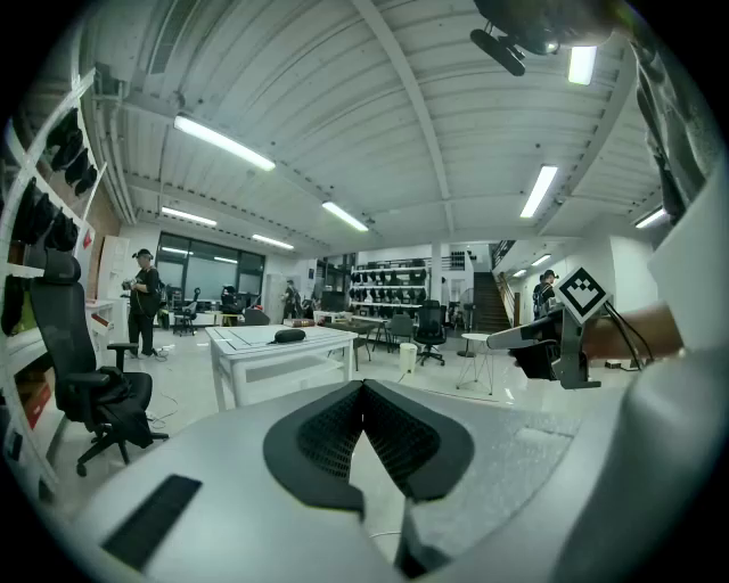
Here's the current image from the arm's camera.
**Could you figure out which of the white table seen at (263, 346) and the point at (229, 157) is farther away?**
the point at (229, 157)

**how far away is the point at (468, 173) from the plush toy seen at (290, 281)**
no plush toy in this image

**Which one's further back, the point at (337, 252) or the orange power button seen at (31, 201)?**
orange power button not found

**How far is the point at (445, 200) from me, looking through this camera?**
2.44 m

